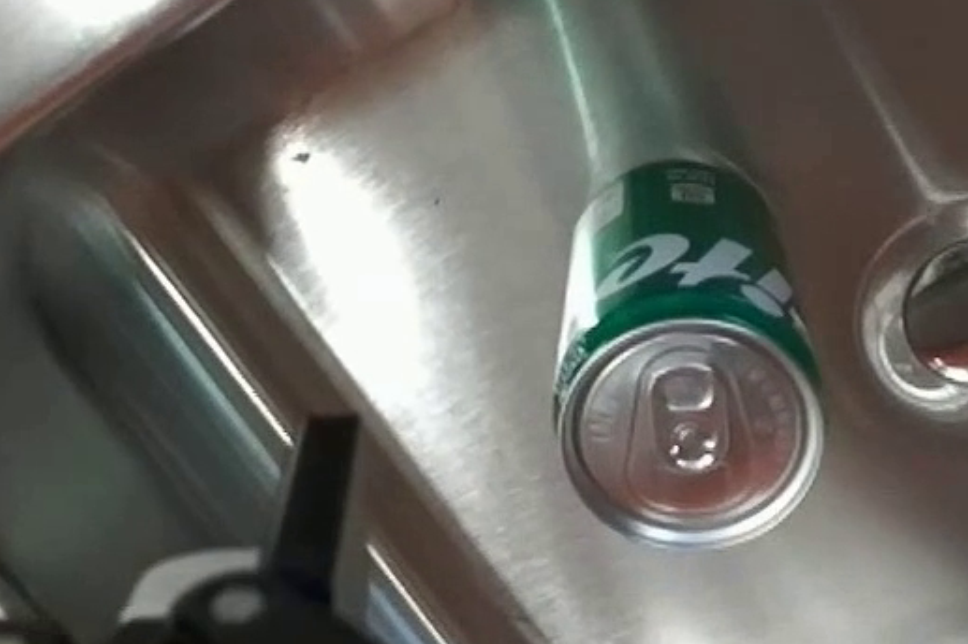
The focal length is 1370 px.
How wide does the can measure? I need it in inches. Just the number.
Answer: 2.0
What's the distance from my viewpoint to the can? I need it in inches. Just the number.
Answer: 10.8
